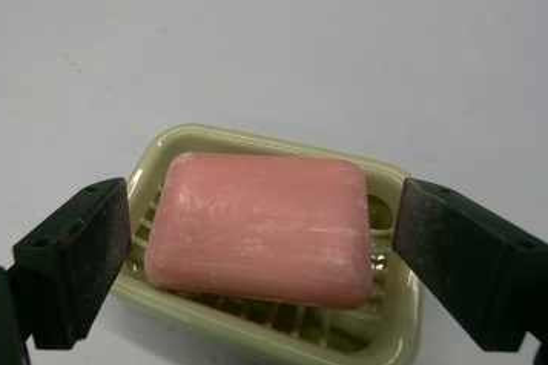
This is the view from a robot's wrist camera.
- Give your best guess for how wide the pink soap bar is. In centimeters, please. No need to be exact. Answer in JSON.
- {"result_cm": 5}
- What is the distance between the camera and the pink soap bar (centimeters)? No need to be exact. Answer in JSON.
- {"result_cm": 11}
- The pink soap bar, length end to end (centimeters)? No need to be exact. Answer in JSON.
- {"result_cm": 7}
